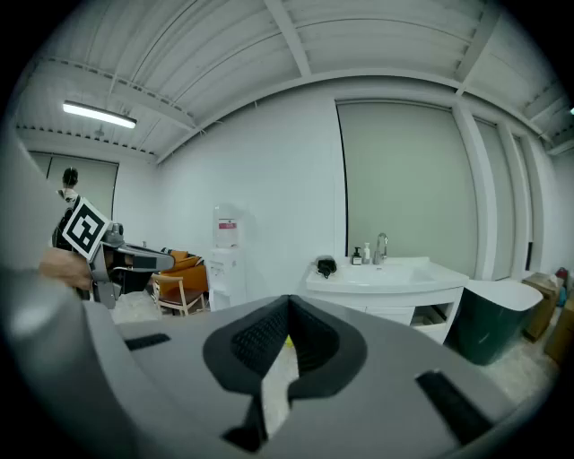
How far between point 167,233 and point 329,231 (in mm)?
3352

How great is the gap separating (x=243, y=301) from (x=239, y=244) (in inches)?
27.68

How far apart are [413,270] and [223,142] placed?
2.701 meters

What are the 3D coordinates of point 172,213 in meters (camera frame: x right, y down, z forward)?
(-2.447, -0.316, 2.311)

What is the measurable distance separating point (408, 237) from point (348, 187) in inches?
29.85

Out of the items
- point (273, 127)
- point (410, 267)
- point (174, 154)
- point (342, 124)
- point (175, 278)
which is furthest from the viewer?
point (174, 154)

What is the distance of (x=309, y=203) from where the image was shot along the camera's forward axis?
1.242 meters

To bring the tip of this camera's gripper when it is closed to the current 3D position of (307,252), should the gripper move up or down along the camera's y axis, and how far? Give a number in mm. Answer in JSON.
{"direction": "down", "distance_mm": 167}

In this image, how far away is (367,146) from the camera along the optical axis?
1.164 meters

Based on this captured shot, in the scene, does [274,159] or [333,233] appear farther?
[274,159]

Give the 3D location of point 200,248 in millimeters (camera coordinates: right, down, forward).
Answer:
(-1399, 311, 1892)

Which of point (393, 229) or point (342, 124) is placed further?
point (342, 124)

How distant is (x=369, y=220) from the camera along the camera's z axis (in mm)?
1177

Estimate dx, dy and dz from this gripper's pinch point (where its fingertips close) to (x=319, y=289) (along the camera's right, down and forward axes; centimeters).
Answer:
(16.8, 27.3, 58.3)

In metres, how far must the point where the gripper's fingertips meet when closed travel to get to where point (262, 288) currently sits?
1.514

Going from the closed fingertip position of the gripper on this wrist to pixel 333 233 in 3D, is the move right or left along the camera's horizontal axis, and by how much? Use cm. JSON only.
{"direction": "right", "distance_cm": 38.9}

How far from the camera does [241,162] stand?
156.5 cm

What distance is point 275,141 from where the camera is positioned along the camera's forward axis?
1382mm

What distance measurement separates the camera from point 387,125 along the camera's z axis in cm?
107.2

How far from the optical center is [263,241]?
143.5 cm

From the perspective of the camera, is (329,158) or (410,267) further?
(329,158)

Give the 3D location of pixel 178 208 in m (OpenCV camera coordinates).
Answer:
(-2.195, -0.403, 2.212)

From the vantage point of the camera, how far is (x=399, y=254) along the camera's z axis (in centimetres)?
107.9

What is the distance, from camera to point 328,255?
117.8 centimetres

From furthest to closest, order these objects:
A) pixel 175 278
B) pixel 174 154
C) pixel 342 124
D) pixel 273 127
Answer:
pixel 174 154 → pixel 273 127 → pixel 342 124 → pixel 175 278

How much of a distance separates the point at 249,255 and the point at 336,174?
1250mm

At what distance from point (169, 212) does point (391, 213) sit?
151.40 inches
